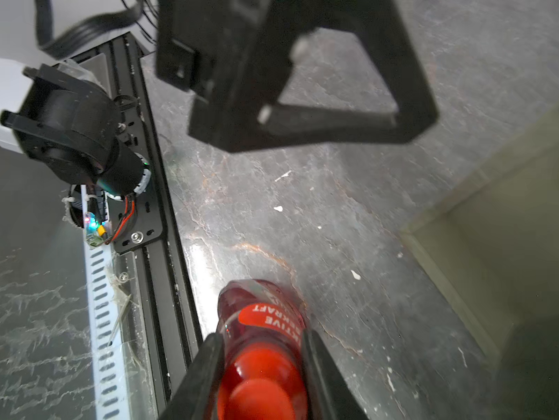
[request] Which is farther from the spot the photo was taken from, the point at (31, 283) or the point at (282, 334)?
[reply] The point at (31, 283).
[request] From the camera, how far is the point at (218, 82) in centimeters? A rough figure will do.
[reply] Approx. 6 cm.
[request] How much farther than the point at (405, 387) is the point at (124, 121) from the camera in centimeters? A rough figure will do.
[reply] Approx. 12 cm.
